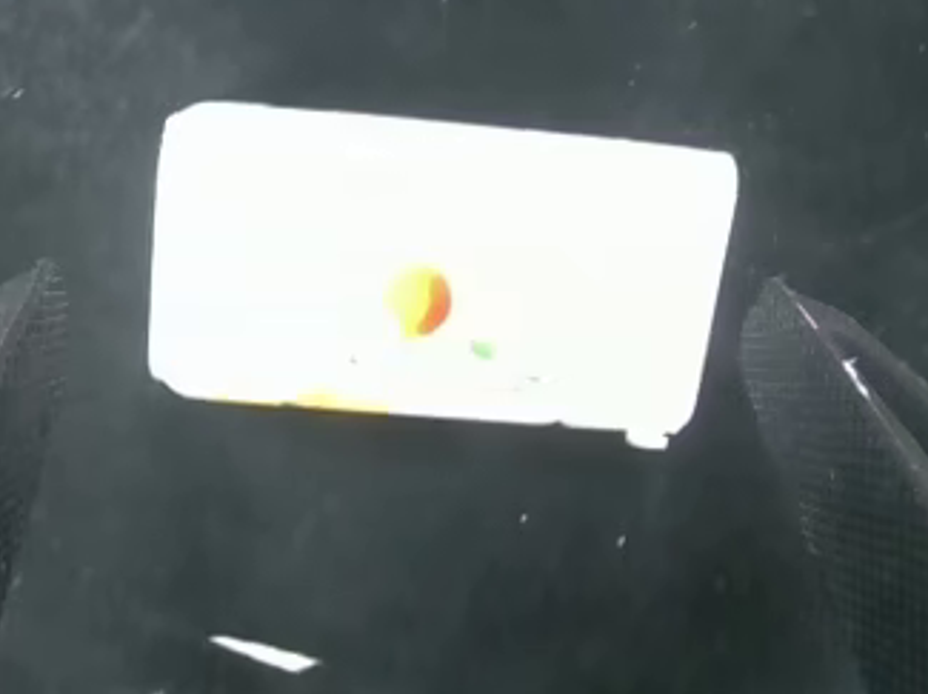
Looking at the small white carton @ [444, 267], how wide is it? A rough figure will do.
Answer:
Approximately 4 centimetres.
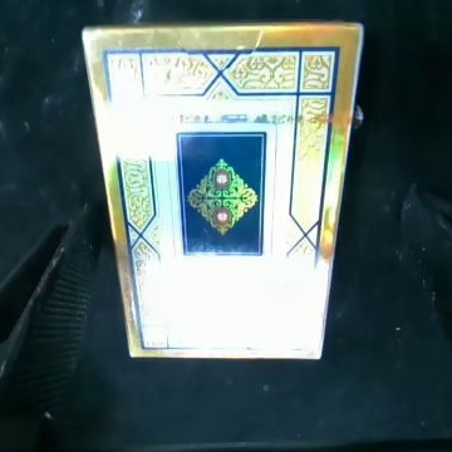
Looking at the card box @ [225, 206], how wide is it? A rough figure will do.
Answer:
Approximately 6 centimetres.
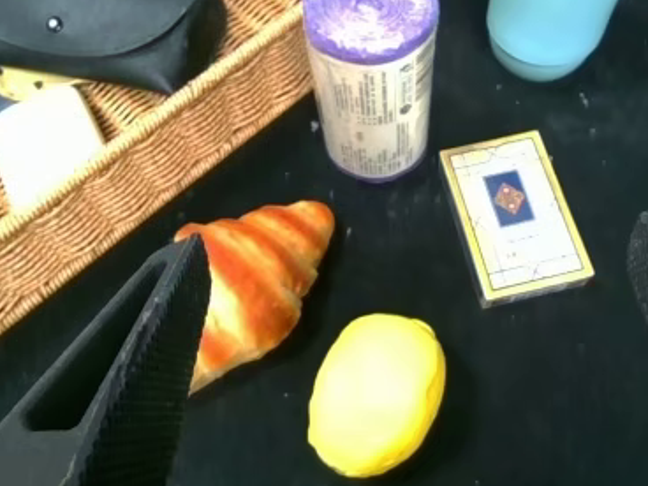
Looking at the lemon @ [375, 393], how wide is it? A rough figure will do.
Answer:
Approximately 6 centimetres.
